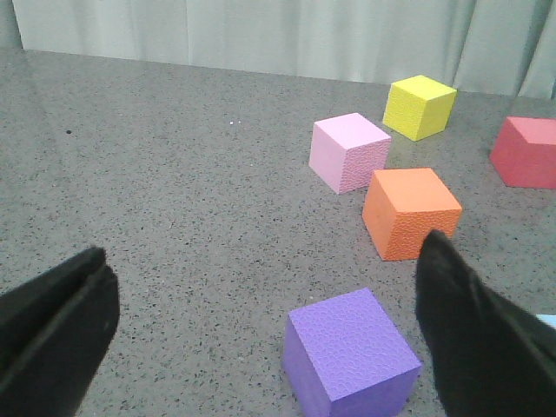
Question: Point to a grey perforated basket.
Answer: I don't see a grey perforated basket.

Question: How much more depth does the spot at pixel (x=543, y=65) have than the spot at pixel (x=167, y=336) in inches?
Answer: Just about 14.1 inches.

